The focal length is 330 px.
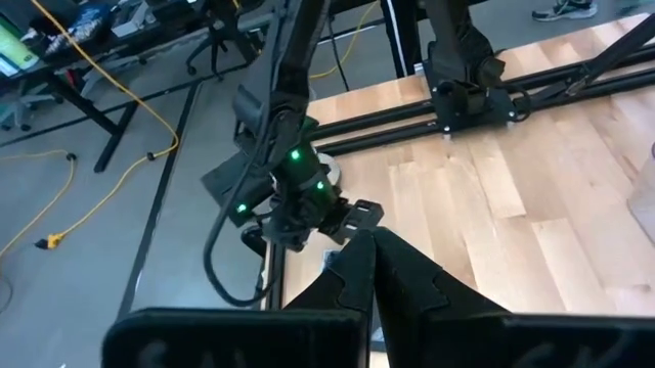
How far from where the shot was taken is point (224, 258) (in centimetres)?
171.0

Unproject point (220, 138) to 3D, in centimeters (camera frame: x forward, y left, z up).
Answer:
(228.9, 76.0, 33.8)

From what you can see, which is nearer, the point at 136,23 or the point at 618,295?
the point at 618,295

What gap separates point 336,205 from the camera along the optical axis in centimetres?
43.7

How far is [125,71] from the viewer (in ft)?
11.439

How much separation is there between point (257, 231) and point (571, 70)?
61.5cm

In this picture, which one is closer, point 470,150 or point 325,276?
point 325,276

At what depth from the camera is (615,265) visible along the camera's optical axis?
1.358 ft

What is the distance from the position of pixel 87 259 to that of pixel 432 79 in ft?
7.456

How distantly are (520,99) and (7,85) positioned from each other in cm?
261.1

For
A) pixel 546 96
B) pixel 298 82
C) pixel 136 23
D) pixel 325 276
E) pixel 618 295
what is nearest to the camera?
pixel 325 276

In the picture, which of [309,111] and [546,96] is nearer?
[546,96]

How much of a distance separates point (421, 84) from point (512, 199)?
318mm

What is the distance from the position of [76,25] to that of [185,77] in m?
1.087

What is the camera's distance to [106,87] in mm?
3394

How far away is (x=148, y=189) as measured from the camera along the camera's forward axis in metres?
2.219

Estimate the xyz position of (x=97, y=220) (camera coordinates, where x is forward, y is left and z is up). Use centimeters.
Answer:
(219.8, 155.9, -22.1)

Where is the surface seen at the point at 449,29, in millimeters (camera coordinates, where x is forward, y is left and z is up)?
(464, -168, 224)

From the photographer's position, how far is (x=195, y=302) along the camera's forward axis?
1.612m

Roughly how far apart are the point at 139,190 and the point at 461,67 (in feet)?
7.568

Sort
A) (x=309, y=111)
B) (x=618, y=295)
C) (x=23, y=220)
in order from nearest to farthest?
(x=618, y=295), (x=309, y=111), (x=23, y=220)

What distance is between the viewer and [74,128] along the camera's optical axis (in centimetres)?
312.0

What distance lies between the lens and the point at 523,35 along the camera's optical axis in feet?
6.228
